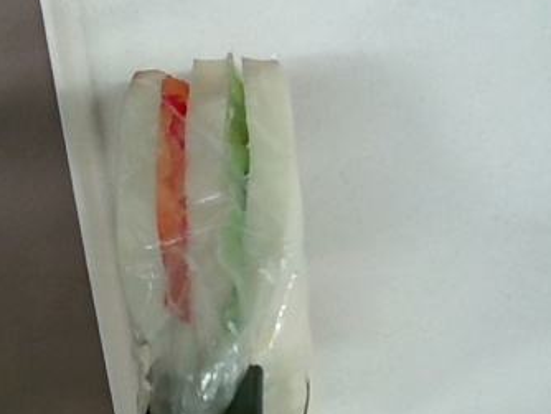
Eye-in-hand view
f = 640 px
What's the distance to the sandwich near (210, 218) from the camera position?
6.0 in.

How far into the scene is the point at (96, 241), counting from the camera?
10.1 in.

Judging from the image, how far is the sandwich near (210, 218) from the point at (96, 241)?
4.7 in.

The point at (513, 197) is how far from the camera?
10.1 in.

